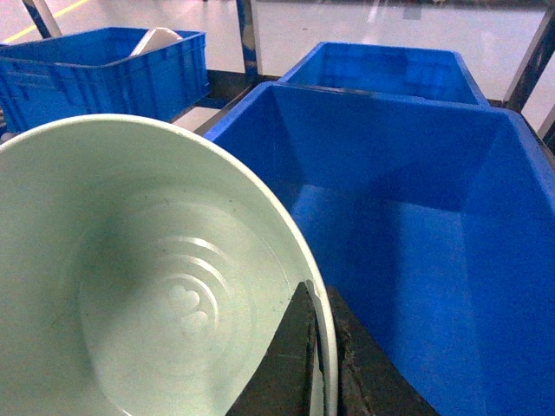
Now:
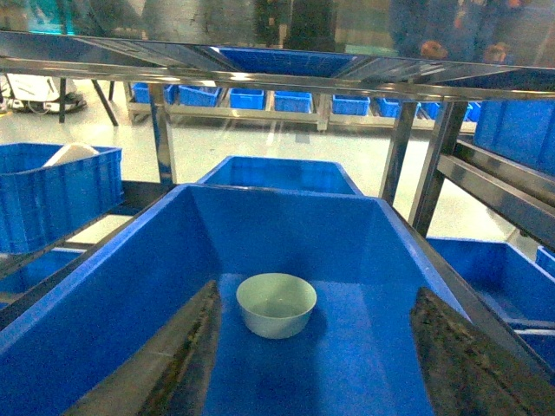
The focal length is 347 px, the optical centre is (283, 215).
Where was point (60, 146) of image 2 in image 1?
[145, 31]
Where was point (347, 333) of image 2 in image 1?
[437, 271]
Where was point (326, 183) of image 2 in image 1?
[437, 79]
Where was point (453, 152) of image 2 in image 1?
out of view
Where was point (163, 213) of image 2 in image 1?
[241, 122]
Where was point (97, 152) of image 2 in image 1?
[181, 38]
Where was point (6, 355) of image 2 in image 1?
hidden
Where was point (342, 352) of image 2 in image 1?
[428, 293]
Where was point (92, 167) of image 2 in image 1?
[176, 56]
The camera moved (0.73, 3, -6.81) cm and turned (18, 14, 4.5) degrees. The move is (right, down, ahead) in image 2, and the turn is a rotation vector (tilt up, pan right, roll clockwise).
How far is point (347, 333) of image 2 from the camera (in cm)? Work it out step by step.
Match in image 1: (437, 271)
Lens distortion: small
With the camera's turn undone = (437, 271) rotated by (-18, -14, -4.5) degrees = (361, 374)
Parallax in y = 374 - 333 = 41 px
Pixels from centre = 374 - 215 = 159 px
Depth = (focal length * move down - pixels from centre * move ahead) / parallax = (347 * 3 - 159 * (-6.81)) / 41 = (1041 - (-1082.79)) / 41 = 2123.79 / 41 = 51.8 cm
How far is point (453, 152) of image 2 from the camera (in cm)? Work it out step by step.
Match in image 1: out of view, so can't triangulate
Estimated depth ≈ 91.7 cm
